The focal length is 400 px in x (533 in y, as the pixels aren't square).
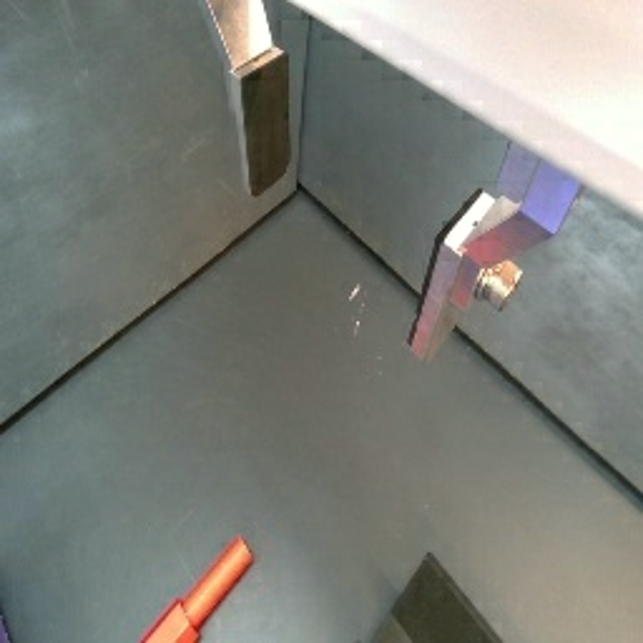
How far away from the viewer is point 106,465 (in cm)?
29.7

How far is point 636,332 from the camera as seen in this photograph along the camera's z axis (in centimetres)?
28.6

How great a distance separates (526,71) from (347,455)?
262 millimetres

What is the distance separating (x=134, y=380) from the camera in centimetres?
33.1

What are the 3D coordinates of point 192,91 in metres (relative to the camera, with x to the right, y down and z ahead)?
(-0.113, -0.163, 0.364)

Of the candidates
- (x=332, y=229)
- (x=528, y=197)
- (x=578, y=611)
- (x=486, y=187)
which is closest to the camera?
(x=528, y=197)

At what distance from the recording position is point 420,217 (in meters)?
0.370

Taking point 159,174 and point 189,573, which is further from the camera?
point 159,174

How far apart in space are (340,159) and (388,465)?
0.794 ft

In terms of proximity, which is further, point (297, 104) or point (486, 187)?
point (297, 104)

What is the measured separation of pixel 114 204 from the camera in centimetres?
33.9

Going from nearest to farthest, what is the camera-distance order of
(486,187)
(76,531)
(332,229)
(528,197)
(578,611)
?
(528,197) → (578,611) → (76,531) → (486,187) → (332,229)

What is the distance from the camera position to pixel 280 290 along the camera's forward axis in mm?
377

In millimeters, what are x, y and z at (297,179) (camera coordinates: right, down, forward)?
(-18, -122, 443)

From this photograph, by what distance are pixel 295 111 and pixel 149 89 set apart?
15.2 cm

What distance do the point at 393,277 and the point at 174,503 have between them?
0.244 meters

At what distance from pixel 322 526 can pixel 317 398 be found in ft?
0.255

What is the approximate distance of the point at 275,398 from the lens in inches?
12.78

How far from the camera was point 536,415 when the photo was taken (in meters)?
0.318

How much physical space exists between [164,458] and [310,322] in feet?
0.486

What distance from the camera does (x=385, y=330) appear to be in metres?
0.357

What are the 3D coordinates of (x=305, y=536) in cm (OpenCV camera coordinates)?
(-0.6, 11.1, 27.5)
